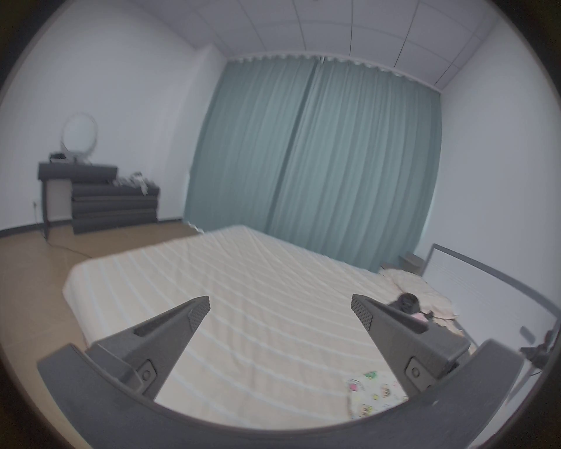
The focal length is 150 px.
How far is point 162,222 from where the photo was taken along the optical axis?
1.950 m

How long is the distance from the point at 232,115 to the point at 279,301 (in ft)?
7.541

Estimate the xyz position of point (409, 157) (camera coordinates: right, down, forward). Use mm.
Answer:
(1468, -757, 1303)

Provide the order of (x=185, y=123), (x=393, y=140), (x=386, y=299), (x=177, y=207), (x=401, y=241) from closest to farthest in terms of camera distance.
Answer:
(x=386, y=299), (x=393, y=140), (x=401, y=241), (x=185, y=123), (x=177, y=207)

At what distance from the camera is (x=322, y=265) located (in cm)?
112.7

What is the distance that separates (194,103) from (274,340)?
9.108 ft

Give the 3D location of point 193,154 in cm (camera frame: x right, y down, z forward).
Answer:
(-134.1, -109.6, 203.1)

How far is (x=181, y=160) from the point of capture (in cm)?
189.4

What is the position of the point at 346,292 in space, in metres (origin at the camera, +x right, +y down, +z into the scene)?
(0.401, 0.405, 0.817)

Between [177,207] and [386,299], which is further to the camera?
[177,207]

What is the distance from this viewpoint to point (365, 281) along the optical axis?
1.008 m

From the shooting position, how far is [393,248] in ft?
4.978

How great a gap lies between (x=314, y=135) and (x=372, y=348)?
1.871 meters

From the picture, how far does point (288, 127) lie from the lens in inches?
63.68

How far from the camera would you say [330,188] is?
1.583 m

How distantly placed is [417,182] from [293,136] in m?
1.553

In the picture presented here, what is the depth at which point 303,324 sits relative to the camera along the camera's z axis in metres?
0.512

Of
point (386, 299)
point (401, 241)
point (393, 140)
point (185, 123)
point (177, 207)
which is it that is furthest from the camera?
point (177, 207)

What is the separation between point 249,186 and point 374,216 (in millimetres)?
1497

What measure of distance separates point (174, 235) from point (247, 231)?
1.171 m

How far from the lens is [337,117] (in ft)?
4.769

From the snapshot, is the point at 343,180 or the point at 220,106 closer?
the point at 343,180

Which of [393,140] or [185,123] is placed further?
[185,123]
